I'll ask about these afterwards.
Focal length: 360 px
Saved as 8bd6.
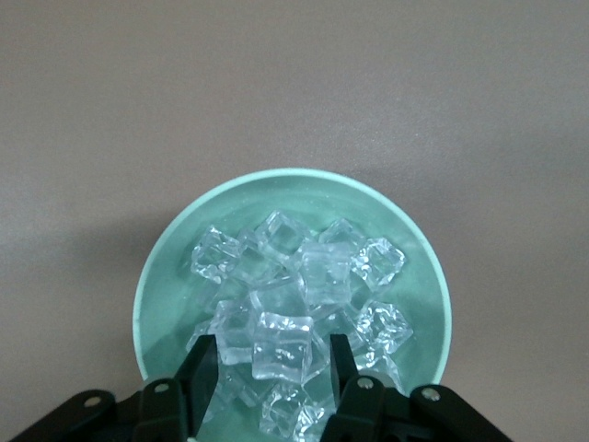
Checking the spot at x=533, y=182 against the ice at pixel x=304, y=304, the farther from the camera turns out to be the spot at x=533, y=182.
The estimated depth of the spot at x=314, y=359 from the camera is 0.170 m.
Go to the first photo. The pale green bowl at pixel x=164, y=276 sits 0.157 m from the camera.
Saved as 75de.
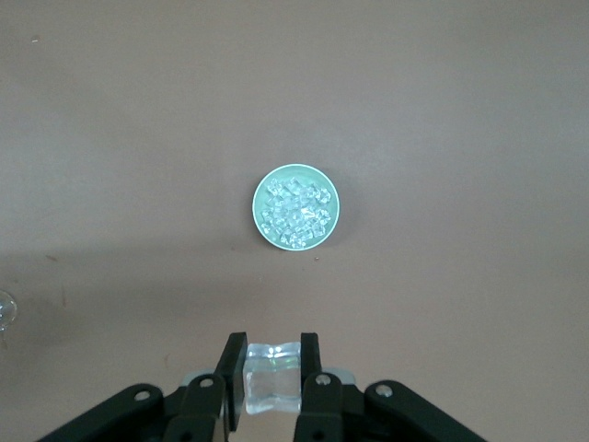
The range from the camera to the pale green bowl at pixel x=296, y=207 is 0.573 m.
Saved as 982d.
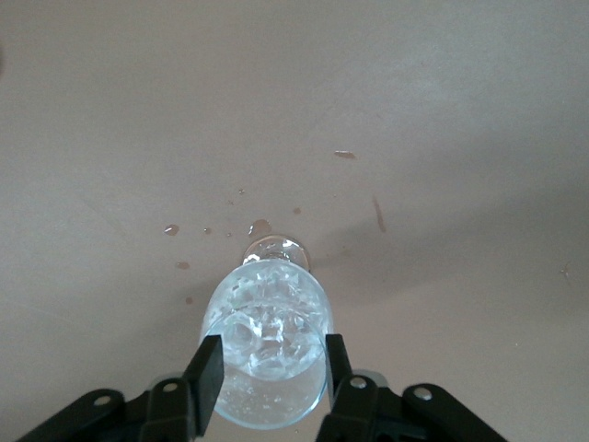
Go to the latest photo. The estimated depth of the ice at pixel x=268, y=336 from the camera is 0.171 m.
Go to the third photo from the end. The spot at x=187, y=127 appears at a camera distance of 0.195 m.
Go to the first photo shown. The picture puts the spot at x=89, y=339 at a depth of 0.203 m.
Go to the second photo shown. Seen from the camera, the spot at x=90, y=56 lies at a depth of 0.572 m.
